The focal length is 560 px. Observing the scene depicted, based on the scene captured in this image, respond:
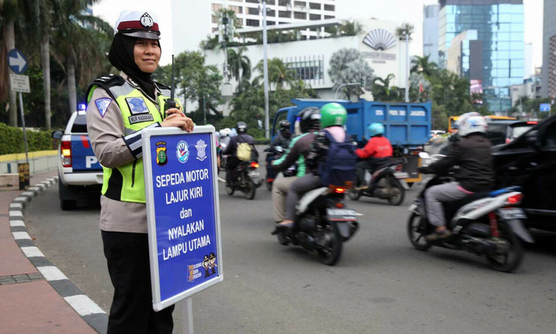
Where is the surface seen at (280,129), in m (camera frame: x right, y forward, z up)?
(0.06, 14.03, 0.94)

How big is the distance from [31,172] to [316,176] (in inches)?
653

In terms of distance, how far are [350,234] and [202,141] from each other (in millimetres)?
3465

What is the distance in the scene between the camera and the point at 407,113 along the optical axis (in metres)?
14.3

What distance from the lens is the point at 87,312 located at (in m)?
4.29

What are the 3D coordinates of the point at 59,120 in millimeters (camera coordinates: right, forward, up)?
(-19346, 49969, 4111)

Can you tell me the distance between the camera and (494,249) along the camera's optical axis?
5.64 m

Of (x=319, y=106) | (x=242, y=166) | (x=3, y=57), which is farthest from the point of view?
(x=3, y=57)

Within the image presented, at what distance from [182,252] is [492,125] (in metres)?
14.7

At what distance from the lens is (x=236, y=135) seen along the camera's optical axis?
13.0m

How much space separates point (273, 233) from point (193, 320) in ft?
8.53

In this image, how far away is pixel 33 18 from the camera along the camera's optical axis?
84.5ft

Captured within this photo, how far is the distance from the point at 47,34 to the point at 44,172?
8261mm

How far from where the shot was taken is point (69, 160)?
9.99m

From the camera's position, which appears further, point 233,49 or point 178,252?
point 233,49

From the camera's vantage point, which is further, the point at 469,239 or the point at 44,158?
the point at 44,158

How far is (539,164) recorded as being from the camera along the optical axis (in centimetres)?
644

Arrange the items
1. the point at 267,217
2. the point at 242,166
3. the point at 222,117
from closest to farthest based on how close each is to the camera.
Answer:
the point at 267,217
the point at 242,166
the point at 222,117

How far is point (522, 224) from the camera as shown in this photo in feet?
18.2

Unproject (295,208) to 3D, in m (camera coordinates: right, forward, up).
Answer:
(0.20, 6.46, -0.47)

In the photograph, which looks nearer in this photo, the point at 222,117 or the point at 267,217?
the point at 267,217

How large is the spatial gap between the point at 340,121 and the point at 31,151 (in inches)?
711

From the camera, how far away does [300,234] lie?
6.43m
